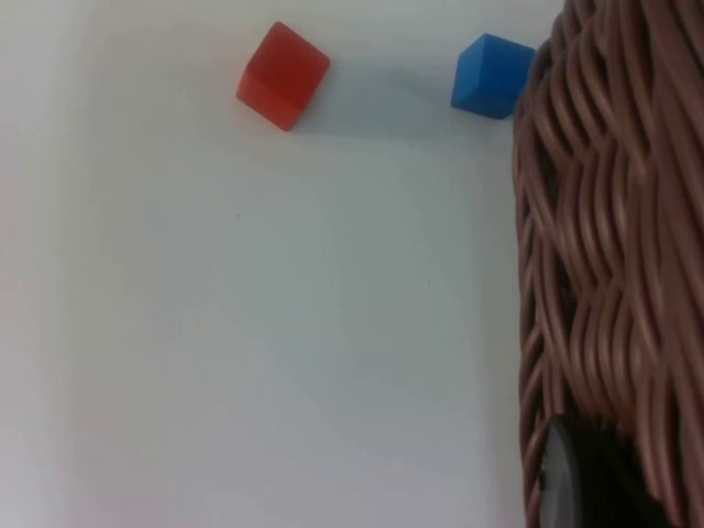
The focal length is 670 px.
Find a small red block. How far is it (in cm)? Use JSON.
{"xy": [283, 75], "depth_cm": 29.1}
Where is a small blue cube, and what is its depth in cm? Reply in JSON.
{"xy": [492, 75], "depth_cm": 32.7}
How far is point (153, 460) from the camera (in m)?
0.28
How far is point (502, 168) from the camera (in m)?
0.36
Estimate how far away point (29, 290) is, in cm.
27.3
